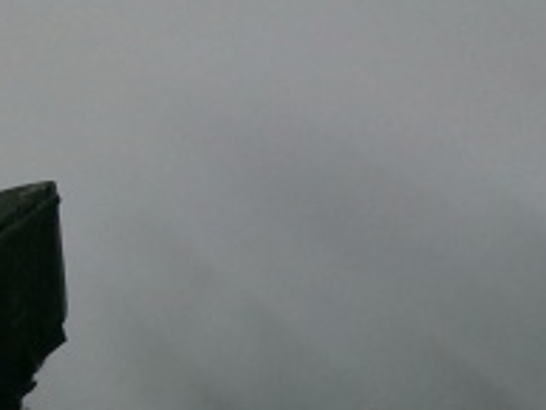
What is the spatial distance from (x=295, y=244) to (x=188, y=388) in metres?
0.039

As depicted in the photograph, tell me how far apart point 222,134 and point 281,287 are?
1.88 inches

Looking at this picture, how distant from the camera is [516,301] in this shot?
0.424 feet

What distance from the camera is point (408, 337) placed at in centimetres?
12.8

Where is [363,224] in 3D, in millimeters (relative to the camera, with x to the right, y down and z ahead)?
(21, 4, 144)

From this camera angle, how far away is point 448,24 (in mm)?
180

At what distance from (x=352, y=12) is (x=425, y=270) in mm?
90

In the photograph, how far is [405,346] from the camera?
0.417 feet

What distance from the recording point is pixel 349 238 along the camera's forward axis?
0.142 m

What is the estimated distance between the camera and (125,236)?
0.491ft

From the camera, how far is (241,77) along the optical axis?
0.575ft

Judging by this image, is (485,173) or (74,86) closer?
(485,173)

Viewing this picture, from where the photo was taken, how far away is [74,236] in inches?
5.99

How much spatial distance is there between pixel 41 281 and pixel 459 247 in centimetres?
9.1

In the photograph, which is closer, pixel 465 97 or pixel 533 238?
pixel 533 238

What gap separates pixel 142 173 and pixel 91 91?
0.037m

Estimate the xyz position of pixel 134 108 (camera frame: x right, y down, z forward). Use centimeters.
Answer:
(-3.9, -2.7, 17.3)

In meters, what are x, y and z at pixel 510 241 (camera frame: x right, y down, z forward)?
(0.053, 0.008, 0.137)

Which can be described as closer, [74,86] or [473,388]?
[473,388]

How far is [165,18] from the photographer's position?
7.63 inches

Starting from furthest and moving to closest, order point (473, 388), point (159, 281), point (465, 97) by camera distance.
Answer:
1. point (465, 97)
2. point (159, 281)
3. point (473, 388)

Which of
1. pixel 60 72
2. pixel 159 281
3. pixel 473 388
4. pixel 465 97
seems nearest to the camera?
pixel 473 388

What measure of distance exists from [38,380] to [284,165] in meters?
0.073
